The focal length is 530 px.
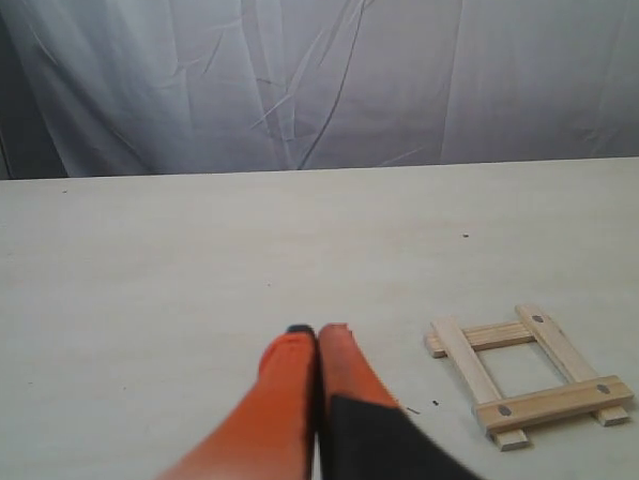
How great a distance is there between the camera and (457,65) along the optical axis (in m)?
0.78

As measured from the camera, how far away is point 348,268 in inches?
19.73

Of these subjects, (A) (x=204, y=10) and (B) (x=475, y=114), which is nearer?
(A) (x=204, y=10)

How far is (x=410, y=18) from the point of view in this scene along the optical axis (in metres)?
0.74

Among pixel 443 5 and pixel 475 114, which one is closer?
pixel 443 5

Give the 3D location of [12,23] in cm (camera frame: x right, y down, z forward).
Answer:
(-45.3, -32.0, 76.8)

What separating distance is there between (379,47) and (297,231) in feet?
1.14

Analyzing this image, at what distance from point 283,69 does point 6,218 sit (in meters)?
0.41

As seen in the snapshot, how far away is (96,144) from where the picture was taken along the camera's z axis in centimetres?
89.8

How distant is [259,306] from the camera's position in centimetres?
44.6

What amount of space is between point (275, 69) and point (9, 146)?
50.1cm

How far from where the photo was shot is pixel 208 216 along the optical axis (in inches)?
22.83

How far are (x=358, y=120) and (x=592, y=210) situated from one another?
0.35m

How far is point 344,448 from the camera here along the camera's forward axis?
72 millimetres

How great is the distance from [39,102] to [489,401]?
84.2 centimetres

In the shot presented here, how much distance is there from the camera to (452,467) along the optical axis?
0.07 meters

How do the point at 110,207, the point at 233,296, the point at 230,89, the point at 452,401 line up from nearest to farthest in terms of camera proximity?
the point at 452,401 < the point at 233,296 < the point at 110,207 < the point at 230,89

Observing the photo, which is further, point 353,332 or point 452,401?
point 353,332

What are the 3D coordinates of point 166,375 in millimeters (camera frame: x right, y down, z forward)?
(-108, 95, 376)

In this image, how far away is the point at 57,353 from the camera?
392 millimetres

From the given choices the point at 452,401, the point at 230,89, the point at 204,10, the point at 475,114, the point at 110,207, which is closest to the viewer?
the point at 452,401

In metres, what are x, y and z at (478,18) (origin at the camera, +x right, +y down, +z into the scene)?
(0.226, -0.314, 0.746)

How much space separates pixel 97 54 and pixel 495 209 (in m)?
0.59
